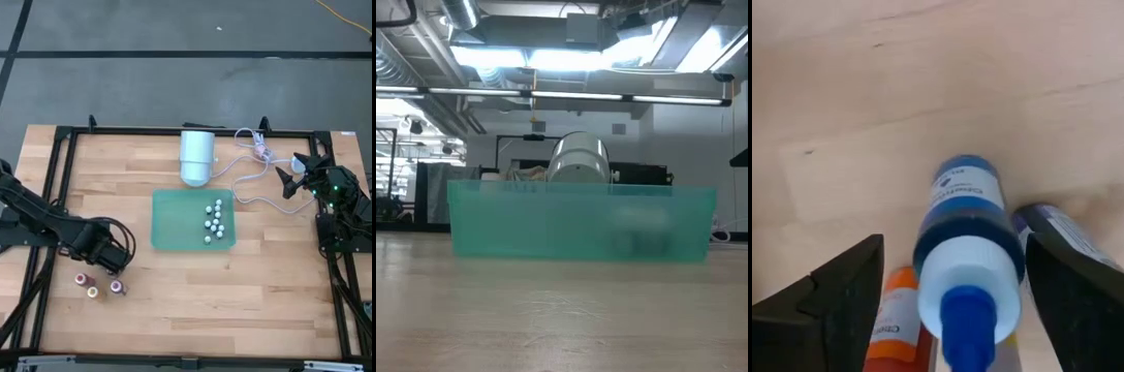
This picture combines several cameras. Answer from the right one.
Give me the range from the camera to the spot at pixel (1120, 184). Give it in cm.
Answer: Its depth is about 17.2 cm.
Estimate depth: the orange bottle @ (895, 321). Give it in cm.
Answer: That's 15.0 cm.
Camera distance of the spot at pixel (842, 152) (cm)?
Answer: The depth is 17.7 cm.
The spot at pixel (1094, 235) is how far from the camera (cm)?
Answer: About 18.1 cm from the camera.
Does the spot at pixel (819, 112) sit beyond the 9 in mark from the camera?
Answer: no
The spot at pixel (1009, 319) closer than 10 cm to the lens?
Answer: yes
